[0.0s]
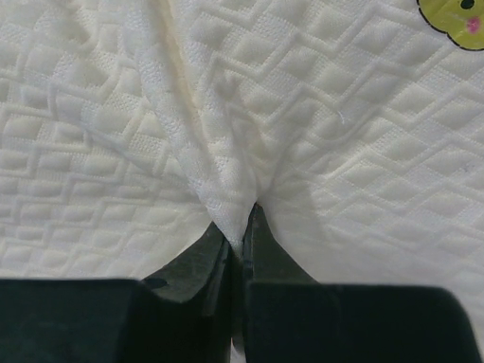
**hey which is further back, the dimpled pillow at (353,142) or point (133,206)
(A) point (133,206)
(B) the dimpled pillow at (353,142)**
(A)

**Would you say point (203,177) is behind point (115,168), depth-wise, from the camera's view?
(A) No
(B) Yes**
(A)

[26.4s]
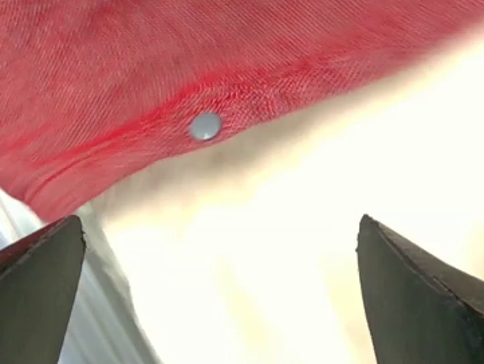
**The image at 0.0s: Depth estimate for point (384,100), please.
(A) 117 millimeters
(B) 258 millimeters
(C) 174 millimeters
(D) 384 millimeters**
(A)

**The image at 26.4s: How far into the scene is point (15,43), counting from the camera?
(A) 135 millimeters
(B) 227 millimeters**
(B)

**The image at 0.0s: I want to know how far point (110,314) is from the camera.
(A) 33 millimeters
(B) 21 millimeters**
(A)

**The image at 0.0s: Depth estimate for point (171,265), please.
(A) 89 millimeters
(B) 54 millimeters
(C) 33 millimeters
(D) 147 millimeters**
(A)

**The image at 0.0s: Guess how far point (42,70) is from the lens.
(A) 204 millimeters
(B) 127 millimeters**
(B)

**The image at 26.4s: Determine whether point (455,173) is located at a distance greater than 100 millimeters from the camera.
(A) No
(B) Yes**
(B)

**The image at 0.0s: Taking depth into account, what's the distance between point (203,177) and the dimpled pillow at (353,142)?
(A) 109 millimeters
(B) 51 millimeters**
(B)

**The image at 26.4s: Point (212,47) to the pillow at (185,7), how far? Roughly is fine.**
20 millimeters

